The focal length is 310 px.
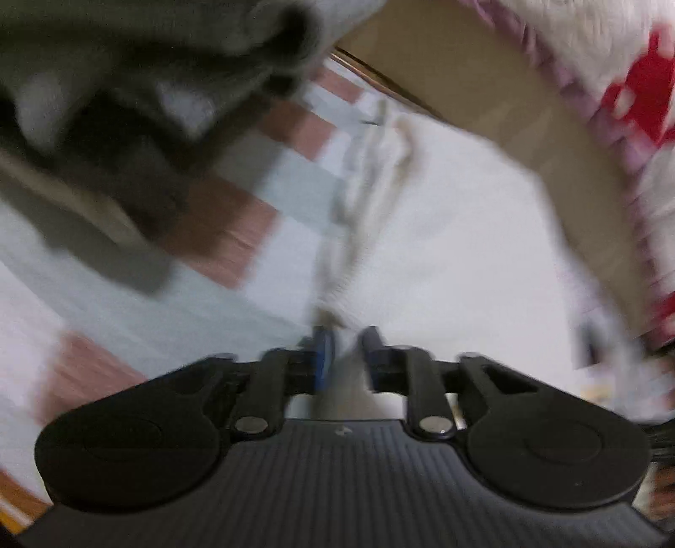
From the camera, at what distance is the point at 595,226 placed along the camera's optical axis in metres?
0.467

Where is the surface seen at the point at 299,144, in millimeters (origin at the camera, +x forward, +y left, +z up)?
(256, 35, 102)

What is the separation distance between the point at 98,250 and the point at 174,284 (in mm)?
50

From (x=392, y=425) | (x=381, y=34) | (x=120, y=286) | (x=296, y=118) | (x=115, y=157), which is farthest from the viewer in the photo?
(x=381, y=34)

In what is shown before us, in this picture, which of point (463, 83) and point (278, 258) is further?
point (463, 83)

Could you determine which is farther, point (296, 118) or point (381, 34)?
point (381, 34)

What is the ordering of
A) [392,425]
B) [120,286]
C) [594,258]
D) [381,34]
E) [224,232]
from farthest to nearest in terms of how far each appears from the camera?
[594,258] → [381,34] → [224,232] → [120,286] → [392,425]

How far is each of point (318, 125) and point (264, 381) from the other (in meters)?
0.261

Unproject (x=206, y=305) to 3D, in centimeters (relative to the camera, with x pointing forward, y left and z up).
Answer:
(15.8, 7.2, -2.2)

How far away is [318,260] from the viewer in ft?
0.684

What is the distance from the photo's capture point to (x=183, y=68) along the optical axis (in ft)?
0.267

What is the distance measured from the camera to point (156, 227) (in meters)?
0.117

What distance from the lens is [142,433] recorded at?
4.9cm

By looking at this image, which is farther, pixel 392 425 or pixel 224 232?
pixel 224 232

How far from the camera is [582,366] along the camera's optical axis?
1.115ft

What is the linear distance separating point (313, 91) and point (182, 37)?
27.1 cm

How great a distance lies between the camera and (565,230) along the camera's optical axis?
50.5 centimetres

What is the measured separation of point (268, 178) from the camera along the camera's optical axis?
0.727 feet

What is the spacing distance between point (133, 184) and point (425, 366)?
0.120 meters

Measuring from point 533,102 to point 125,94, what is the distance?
51.4cm

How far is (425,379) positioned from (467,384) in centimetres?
1.2

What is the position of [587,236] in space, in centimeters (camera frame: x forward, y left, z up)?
(49.0, -49.7, 5.6)

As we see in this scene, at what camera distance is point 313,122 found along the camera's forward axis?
0.282 m
